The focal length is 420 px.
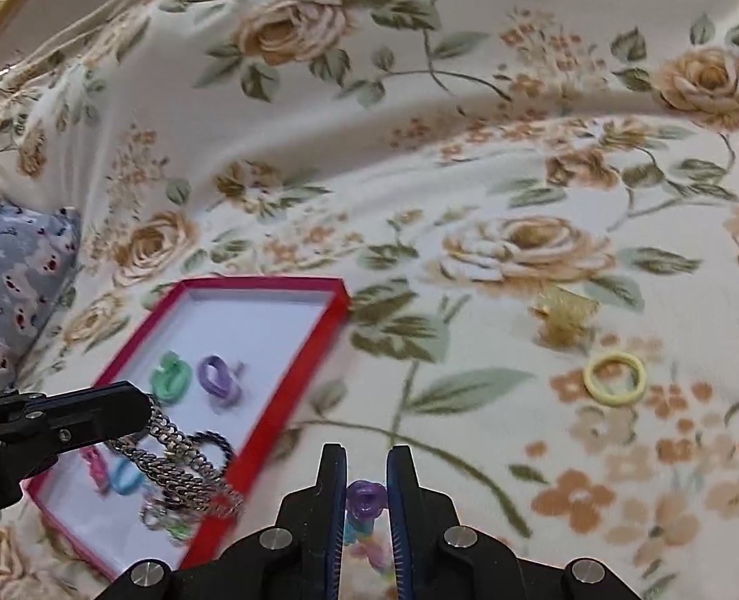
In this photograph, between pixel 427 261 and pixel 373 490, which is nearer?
pixel 373 490

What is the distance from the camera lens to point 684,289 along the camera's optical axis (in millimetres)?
245

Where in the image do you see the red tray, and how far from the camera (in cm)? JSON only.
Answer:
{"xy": [278, 412], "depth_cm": 27.7}

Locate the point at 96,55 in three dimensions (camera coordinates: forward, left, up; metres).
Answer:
(0.547, 0.483, 0.462)

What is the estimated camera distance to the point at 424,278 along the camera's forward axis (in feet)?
1.17

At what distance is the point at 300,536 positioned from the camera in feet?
0.25

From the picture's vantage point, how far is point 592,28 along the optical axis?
41.4cm

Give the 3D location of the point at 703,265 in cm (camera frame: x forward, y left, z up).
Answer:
(25.4, -26.1, 3.6)

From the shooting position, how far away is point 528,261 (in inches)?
12.75

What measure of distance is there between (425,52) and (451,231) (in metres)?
0.28

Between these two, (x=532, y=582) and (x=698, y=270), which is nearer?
(x=532, y=582)

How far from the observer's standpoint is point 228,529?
0.22m

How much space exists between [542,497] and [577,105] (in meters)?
0.48

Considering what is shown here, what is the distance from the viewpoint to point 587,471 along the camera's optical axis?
18.4cm

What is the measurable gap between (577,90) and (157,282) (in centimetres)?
63.2

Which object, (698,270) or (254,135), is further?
(254,135)

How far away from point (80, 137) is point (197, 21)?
31.2 cm

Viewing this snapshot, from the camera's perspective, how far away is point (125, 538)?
0.23 meters
